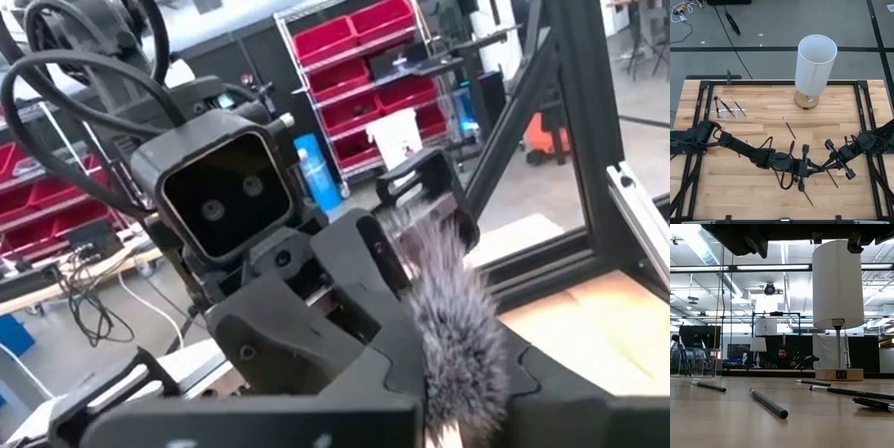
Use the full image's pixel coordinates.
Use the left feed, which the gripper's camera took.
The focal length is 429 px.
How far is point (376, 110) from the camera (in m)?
3.648
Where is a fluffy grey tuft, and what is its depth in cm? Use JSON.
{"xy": [455, 334], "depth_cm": 8.1}
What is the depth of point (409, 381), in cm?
6.4
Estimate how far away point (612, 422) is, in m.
0.036
